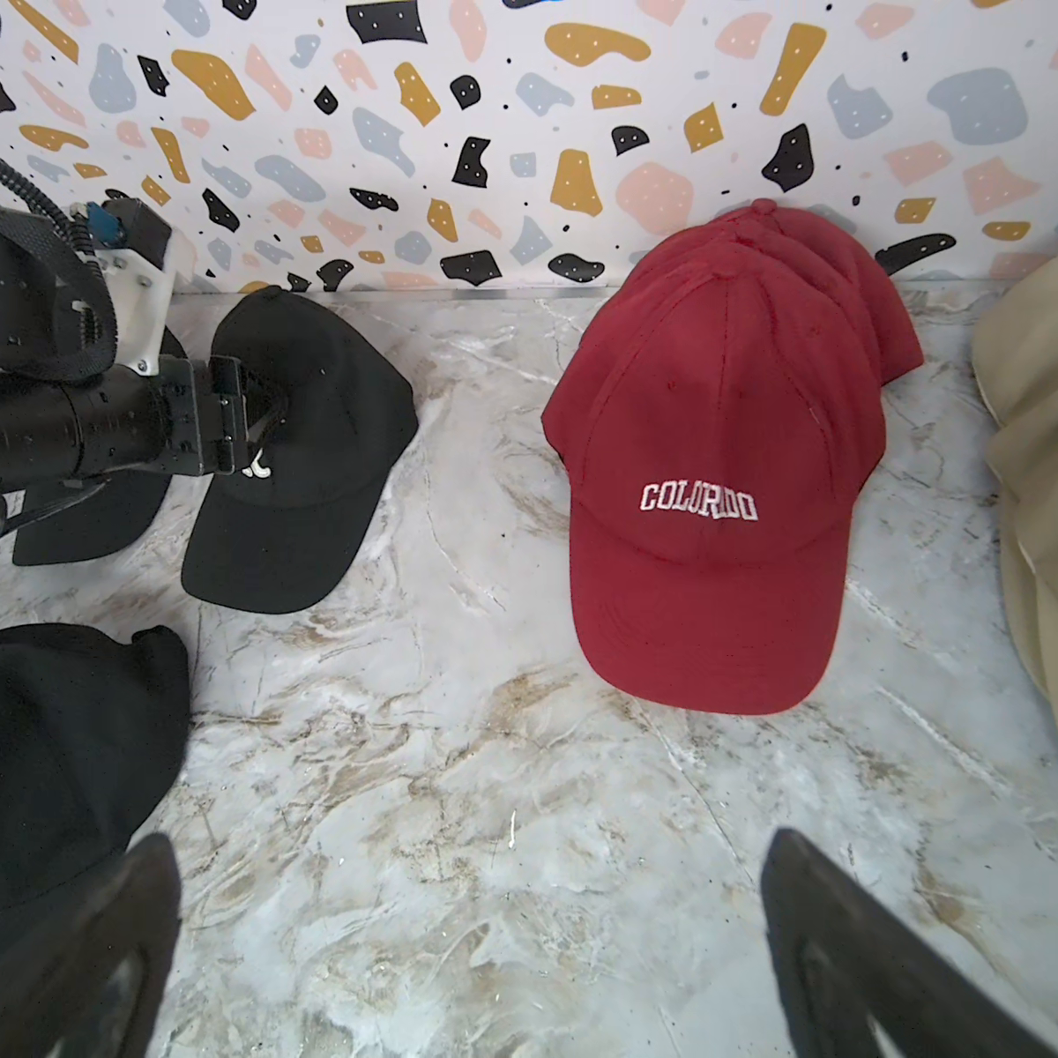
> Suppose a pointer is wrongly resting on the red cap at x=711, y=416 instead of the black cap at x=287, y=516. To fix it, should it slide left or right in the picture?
Left
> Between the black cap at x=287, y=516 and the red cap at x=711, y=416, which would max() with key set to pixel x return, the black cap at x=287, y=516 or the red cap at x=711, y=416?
The red cap
